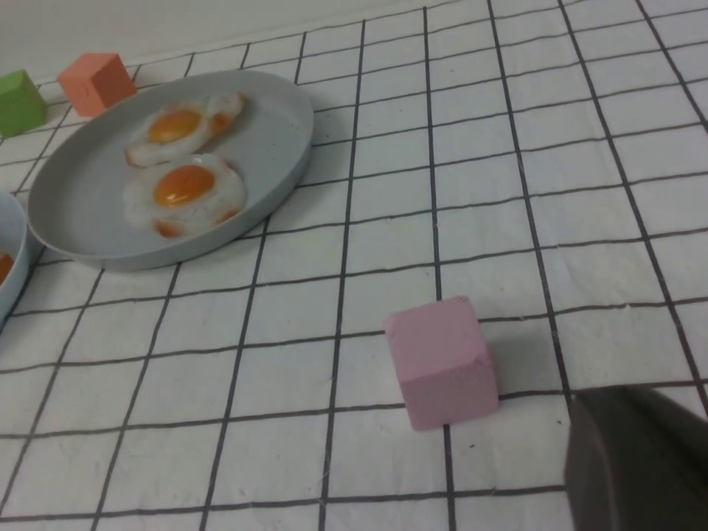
What's the straight distance from the spot at 604,374 over to the spot at 113,252 in centimeters? Answer: 27.4 centimeters
What's the camera depth reading for the spot at 189,228 in centimeters? Answer: 38.2 centimeters
How far away does the spot at 604,374 sit from the point where this was shot in centimeters? Answer: 26.6 centimeters
